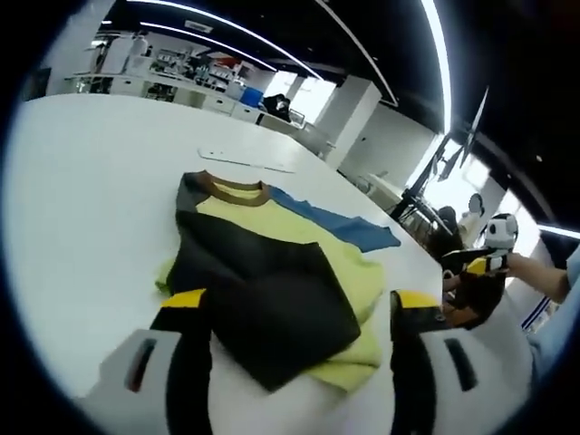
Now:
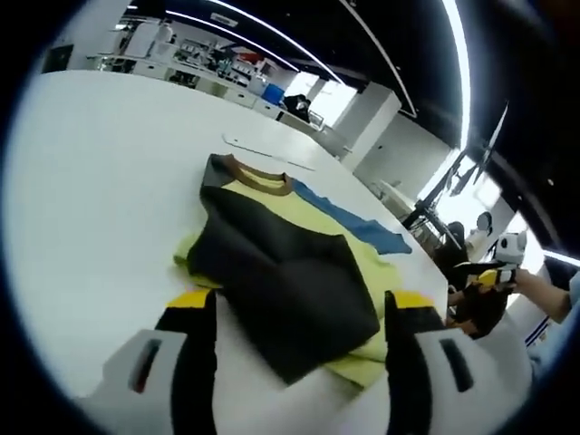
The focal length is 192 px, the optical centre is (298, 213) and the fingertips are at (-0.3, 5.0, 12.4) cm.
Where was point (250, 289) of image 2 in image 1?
[224, 308]
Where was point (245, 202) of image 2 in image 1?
[216, 224]
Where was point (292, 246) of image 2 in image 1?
[265, 261]
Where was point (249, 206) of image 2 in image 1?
[220, 227]
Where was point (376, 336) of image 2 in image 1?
[359, 341]
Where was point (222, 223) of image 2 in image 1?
[195, 247]
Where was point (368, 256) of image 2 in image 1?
[350, 256]
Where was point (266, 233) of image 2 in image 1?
[238, 252]
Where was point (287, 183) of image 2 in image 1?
[264, 191]
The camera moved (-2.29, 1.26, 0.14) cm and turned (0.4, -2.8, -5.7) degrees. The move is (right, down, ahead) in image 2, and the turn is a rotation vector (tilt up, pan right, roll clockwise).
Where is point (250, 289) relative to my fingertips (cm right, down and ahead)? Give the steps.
Same point in image 1: (224, 308)
Lens distortion: too large to triangulate
Depth ≈ 12.1 cm
Right of the camera ≈ -3.3 cm
Down from the camera ≈ 5.2 cm
From the fingertips = (right, down, depth) − fingertips = (-3.3, 5.2, 12.1) − (-0.3, 5.0, 12.4) = (-3.0, 0.2, -0.3) cm
Between the fingers? maybe
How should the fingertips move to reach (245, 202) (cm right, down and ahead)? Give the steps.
Same point in image 1: (216, 224)
Lens distortion: too large to triangulate
Depth ≈ 16.7 cm
Right of the camera ≈ -4.8 cm
Down from the camera ≈ -1.0 cm
From the fingertips = (right, down, depth) − fingertips = (-4.8, -1.0, 16.7) − (-0.3, 5.0, 12.4) = (-4.5, -6.0, 4.3) cm
Between the fingers? no
